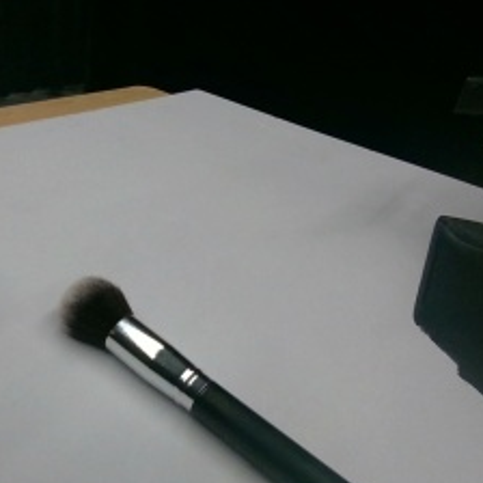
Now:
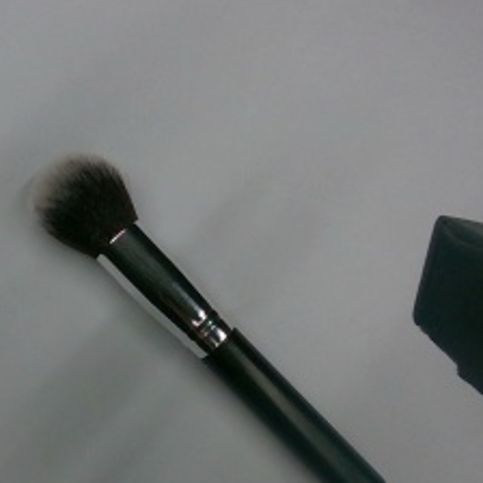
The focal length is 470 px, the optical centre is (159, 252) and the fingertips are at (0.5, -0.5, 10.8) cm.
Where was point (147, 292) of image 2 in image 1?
[142, 357]
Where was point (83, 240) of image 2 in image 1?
[93, 332]
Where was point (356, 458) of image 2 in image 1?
[341, 482]
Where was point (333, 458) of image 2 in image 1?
[319, 479]
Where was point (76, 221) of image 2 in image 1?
[87, 318]
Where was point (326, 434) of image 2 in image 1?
[308, 460]
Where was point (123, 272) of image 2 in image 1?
[123, 345]
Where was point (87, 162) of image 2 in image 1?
[94, 279]
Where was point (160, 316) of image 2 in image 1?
[153, 376]
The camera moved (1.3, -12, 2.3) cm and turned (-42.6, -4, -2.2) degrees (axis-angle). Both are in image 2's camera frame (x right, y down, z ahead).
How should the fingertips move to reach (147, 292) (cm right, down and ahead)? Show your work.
Match in image 1: (142, 357)
Lens distortion: small
Corrected for the turn = (142, 357) rotated by (42.6, 4, 2.2) degrees = (180, -20)
Shift in y = -20 - 292 = -312 px
Pixels from centre = -20 - 252 = -272 px
Depth = (focal length · move down - pixels from centre · move ahead) / shift = (470 · (-12) - (-272) · 2.3) / (-312) = (-5640 - (-625.6)) / (-312) = -5014.4 / (-312) = 16.1 cm
Right of the camera = (x - centre x) · depth / focal length = (147 - 159) · 16.1 / 470 = -0.4 cm
Down from the camera = (y - centre y) · depth / focal length = (292 - 252) · 16.1 / 470 = 1.4 cm
From the fingertips = (right, down, depth) - fingertips = (-0.4, 1.4, 16.1) - (0.5, -0.5, 10.8) = (-0.9, 1.9, 5.3) cm
Is that point where the fingertips would close? no
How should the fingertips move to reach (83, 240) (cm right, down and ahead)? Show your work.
Match in image 1: (93, 332)
Lens distortion: small
Corrected for the turn = (93, 332) rotated by (42.6, 4, 2.2) degrees = (124, -54)
Shift in y = -54 - 240 = -294 px
Pixels from centre = -54 - 252 = -306 px
Depth = (focal length · move down - pixels from centre · move ahead) / shift = (470 · (-12) - (-306) · 2.3) / (-294) = (-5640 - (-703.8)) / (-294) = -4936.2 / (-294) = 16.8 cm
Right of the camera = (x - centre x) · depth / focal length = (83 - 159) · 16.8 / 470 = -2.7 cm
Down from the camera = (y - centre y) · depth / focal length = (240 - 252) · 16.8 / 470 = -0.4 cm
From the fingertips = (right, down, depth) - fingertips = (-2.7, -0.4, 16.8) - (0.5, -0.5, 10.8) = (-3.2, 0.1, 6.0) cm
Is that point where the fingertips would close? no
